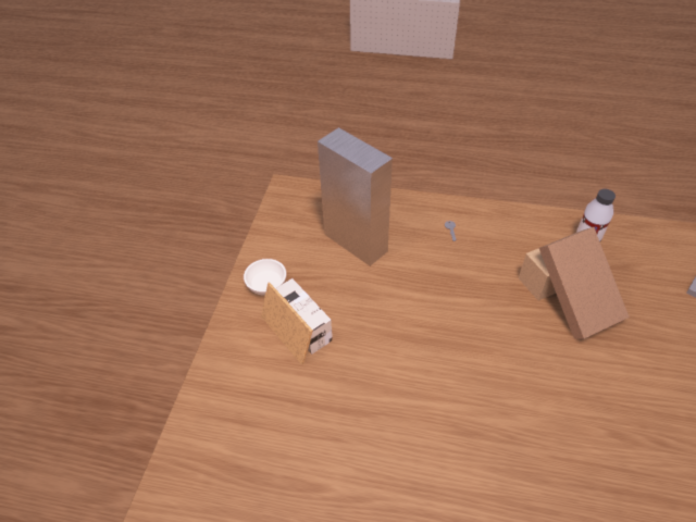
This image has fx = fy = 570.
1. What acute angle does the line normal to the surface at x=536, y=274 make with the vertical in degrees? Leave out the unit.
89
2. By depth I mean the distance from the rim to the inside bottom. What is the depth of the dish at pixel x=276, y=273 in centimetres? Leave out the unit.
2.2
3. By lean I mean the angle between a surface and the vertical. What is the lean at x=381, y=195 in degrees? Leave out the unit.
0
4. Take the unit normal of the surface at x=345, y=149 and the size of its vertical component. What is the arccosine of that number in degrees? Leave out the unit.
1
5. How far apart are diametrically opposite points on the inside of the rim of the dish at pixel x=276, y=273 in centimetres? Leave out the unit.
7.1
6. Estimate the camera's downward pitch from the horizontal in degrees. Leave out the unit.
49
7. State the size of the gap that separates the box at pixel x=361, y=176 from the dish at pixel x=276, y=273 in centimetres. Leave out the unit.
12.4
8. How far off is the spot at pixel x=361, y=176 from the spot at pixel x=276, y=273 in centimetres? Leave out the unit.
26.5
